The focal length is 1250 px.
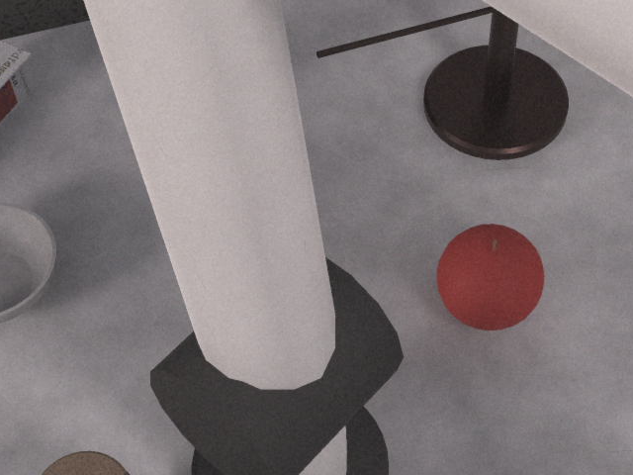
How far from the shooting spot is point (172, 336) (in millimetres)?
946

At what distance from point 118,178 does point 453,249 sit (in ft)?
0.981

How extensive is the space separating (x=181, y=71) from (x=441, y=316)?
49.0 centimetres

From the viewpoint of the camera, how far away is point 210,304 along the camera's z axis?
627mm

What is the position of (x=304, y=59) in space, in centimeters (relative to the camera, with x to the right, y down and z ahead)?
(-1.1, -15.7, 110.3)

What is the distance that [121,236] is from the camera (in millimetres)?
1001

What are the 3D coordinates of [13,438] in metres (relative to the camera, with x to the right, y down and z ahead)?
(-0.218, 0.145, 0.902)

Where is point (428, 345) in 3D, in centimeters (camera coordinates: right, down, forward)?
(8.4, 8.1, 93.2)

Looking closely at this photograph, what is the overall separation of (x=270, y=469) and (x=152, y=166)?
208 millimetres

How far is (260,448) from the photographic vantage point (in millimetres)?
677

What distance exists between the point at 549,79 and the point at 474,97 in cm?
6.8

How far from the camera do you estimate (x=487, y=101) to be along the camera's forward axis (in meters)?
1.049

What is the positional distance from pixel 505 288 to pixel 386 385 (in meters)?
0.115

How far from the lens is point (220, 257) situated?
59.1cm

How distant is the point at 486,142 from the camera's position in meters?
1.024

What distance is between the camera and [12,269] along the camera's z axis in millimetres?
982

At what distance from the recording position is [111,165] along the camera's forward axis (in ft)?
3.422
